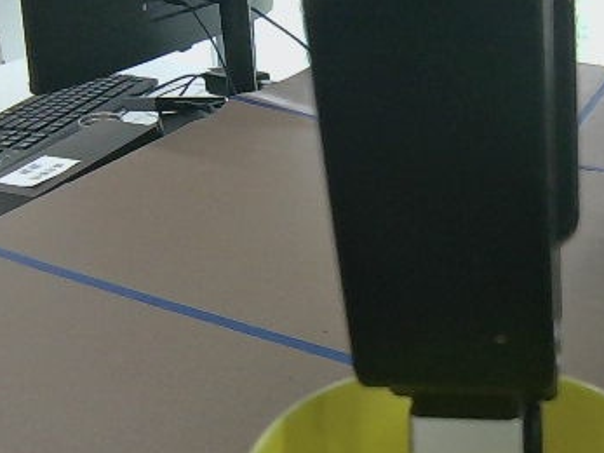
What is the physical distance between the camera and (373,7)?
0.334 ft

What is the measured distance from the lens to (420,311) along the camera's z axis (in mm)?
119

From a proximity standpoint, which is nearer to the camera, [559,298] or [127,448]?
[559,298]

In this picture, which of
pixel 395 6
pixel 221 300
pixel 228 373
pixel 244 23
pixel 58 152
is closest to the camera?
pixel 395 6

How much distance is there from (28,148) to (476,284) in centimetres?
105.0

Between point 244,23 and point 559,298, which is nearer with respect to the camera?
point 559,298

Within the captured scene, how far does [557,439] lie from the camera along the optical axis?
0.155 meters

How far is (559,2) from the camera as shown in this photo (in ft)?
0.433

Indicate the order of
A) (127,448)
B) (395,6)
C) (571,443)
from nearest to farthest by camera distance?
(395,6) → (571,443) → (127,448)

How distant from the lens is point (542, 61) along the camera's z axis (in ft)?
0.327

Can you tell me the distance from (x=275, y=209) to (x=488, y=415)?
624mm

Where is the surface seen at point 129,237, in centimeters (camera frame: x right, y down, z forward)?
(-14.3, 0.9, 70.0)

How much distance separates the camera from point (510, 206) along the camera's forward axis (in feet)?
0.355

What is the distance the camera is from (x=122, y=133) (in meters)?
1.017

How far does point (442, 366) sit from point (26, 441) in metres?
0.415

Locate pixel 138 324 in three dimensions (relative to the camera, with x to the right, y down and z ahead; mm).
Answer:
(-113, 68, 583)

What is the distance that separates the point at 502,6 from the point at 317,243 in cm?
58.3

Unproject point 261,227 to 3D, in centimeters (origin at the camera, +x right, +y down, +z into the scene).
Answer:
(-3.4, 0.1, 70.8)

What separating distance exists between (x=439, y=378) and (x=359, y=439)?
32 millimetres

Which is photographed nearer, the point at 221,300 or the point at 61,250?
the point at 221,300

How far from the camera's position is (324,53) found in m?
0.106

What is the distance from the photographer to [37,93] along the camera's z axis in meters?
0.917

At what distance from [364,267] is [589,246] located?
590 millimetres
